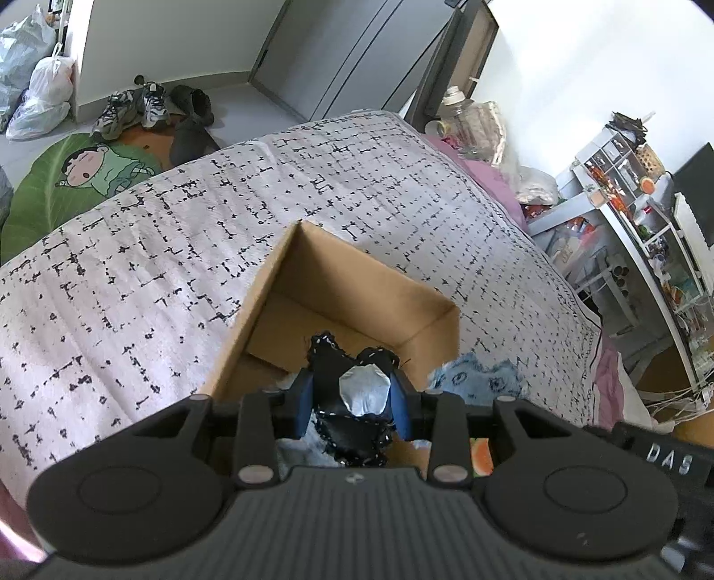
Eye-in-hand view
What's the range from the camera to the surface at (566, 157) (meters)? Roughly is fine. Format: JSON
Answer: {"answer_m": 0.90}
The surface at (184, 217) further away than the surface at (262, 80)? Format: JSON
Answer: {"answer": false}
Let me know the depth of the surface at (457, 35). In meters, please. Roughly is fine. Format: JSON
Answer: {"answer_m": 0.62}
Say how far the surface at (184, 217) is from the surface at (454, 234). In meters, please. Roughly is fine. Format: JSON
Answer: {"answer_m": 0.41}
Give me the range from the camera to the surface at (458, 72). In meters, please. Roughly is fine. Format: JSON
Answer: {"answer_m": 0.75}
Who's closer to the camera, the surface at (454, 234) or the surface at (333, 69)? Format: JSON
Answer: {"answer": "surface at (454, 234)"}
